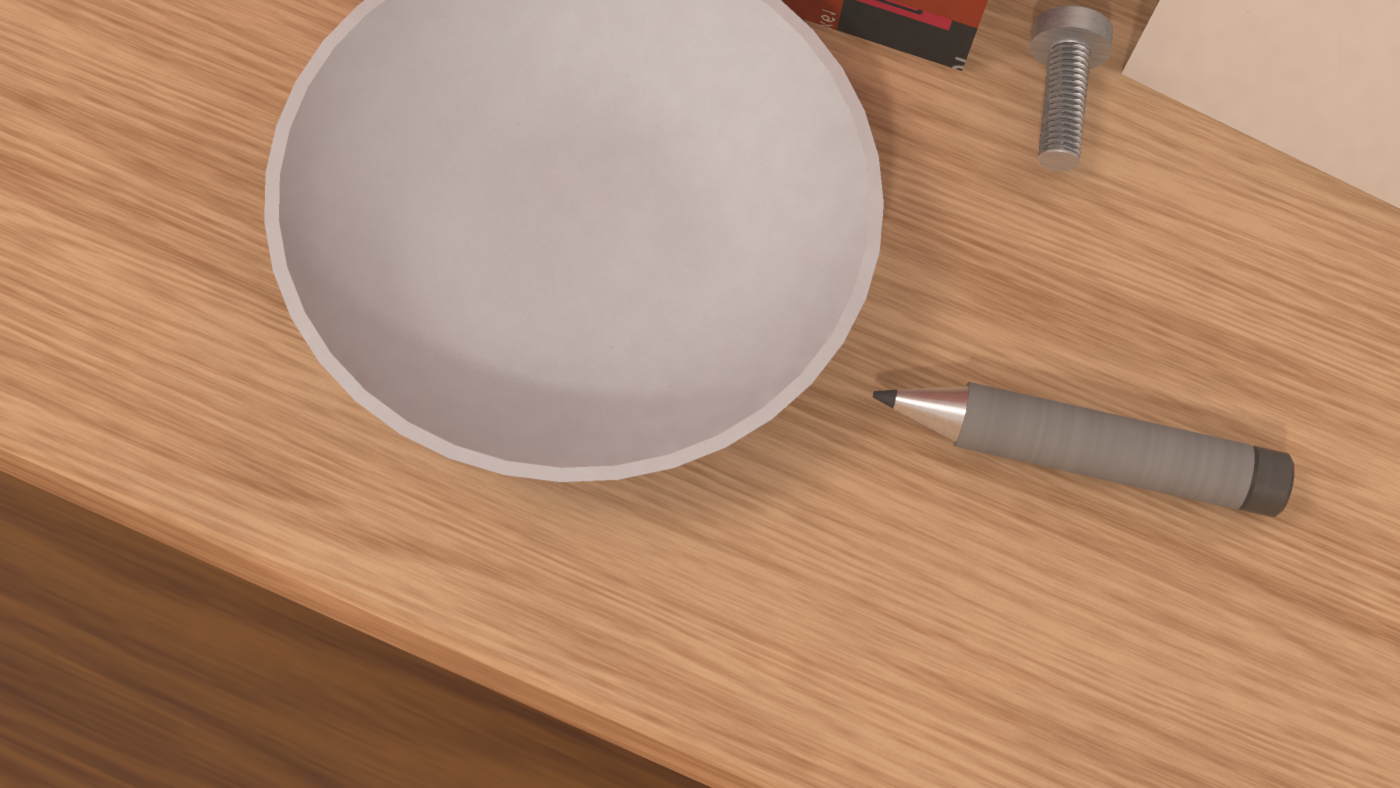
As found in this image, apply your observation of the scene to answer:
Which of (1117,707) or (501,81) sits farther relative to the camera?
(501,81)

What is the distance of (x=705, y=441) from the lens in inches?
14.59

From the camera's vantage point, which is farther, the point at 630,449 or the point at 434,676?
the point at 434,676

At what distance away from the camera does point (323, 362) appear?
1.221 ft

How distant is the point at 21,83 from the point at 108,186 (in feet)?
0.114

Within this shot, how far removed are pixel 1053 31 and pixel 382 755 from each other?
71.7 cm

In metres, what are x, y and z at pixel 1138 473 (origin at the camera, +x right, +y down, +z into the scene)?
(0.095, 0.017, 0.396)

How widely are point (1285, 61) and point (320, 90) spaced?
21.4cm

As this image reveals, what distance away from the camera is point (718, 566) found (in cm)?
39.5

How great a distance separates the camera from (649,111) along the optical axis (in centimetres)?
42.7

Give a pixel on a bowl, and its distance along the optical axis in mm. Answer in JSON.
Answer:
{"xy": [573, 224], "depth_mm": 418}

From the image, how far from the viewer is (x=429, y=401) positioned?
38.7 cm

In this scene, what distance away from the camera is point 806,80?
1.342 ft

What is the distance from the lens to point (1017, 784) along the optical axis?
0.382 m

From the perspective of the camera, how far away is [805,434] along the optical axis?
16.02 inches

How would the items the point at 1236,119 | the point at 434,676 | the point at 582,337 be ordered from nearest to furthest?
the point at 582,337 < the point at 1236,119 < the point at 434,676

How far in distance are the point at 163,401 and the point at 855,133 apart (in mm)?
162

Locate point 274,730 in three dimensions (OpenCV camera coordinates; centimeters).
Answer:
(-24.0, 19.0, 103.3)
